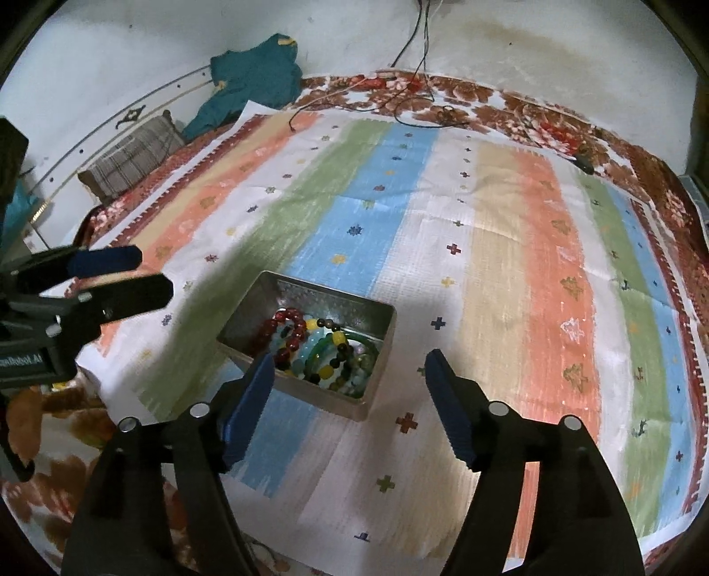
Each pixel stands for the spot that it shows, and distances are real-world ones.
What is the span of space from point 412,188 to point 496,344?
0.296 m

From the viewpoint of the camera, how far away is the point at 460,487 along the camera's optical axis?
17.8 cm

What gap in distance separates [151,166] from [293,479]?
92.0 centimetres

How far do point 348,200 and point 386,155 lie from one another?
0.179 meters

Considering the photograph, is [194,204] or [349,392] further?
[194,204]

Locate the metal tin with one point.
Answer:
(375, 354)

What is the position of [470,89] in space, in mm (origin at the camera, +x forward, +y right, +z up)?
(686, 402, 691)

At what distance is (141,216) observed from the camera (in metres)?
0.485

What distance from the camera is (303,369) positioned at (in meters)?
0.265

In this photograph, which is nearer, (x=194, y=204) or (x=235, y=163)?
(x=194, y=204)

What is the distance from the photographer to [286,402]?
9.59 inches

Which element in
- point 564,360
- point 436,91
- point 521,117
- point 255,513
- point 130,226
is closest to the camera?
point 255,513

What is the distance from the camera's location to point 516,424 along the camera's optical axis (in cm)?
6.8

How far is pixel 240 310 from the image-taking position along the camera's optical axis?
0.811ft

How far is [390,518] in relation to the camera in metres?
0.163

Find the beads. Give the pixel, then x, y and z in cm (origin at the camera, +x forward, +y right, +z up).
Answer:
(327,324), at (28.1, -2.7, -3.6)

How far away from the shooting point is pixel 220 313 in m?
0.309

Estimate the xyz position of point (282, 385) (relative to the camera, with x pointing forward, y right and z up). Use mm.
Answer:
(225, -63, -84)

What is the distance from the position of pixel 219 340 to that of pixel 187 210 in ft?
1.279
